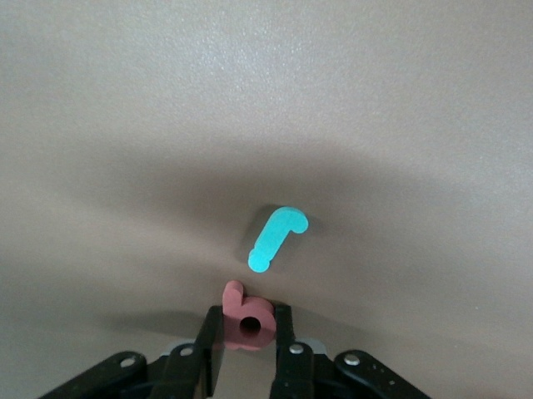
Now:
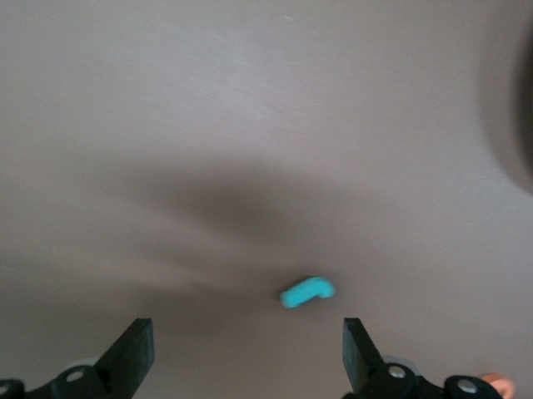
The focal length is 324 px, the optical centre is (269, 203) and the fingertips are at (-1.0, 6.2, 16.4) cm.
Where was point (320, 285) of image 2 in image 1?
[291, 216]
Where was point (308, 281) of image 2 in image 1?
[275, 215]
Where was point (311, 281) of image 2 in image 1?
[280, 213]
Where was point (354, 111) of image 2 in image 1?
out of view
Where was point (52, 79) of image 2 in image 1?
out of view
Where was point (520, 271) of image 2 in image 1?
out of view
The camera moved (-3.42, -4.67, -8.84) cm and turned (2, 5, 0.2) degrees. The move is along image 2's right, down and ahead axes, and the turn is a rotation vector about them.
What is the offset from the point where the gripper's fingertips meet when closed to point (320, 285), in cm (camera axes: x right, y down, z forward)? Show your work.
Match in image 1: (291, 216)
Lens distortion: small
Without the rotation = (291, 216) rotated by (-2, -5, -0.2) degrees = (263, 227)
Disparity in y = 227 − 285 = -58 px
Pixels from centre = 227 − 203 = 24 px
Depth = (focal length × move down − pixels from centre × move ahead) ÷ disparity = (324 × (-4.67) − 24 × (-8.84)) ÷ (-58) = (-1513.08 − (-212.16)) ÷ (-58) = -1300.92 ÷ (-58) = 22.4 cm
Right of the camera = (x − centre x) × depth ÷ focal length = (320 − 269) × 22.4 ÷ 324 = 3.5 cm
Down from the camera = (y − centre y) × depth ÷ focal length = (285 − 203) × 22.4 ÷ 324 = 5.7 cm
From the fingertips = (right, down, depth) − fingertips = (3.5, 5.7, 22.4) − (-1.0, 6.2, 16.4) = (4.5, -0.5, 6.0) cm
Between the fingers? no
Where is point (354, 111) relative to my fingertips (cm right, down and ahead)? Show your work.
Match in image 1: out of view, so can't triangulate
Estimated depth ≈ 20.9 cm
Right of the camera = (x − centre x) × depth ÷ focal length = (354 − 269) × 20.9 ÷ 324 = 5.5 cm
Down from the camera = (y − centre y) × depth ÷ focal length = (111 − 203) × 20.9 ÷ 324 = -5.9 cm
From the fingertips = (right, down, depth) − fingertips = (5.5, -5.9, 20.9) − (-1.0, 6.2, 16.4) = (6.5, -12.1, 4.5) cm
Between the fingers? no
